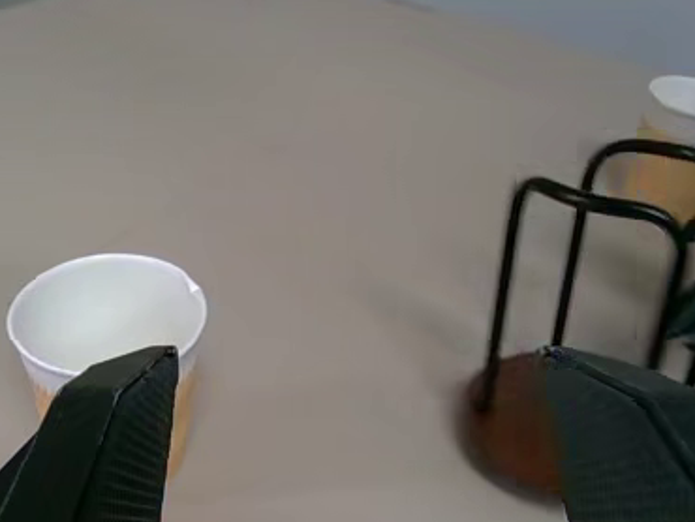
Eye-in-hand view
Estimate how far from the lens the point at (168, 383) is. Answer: 9.8 centimeters.
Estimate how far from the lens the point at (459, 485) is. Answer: 31.3 centimeters.
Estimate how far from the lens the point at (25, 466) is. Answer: 6.6 centimeters.
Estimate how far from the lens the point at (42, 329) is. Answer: 26.9 centimeters.
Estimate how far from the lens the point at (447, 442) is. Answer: 33.4 centimeters.
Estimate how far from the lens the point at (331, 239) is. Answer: 45.8 centimeters.
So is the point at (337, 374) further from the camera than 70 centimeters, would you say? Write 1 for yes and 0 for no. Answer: 0
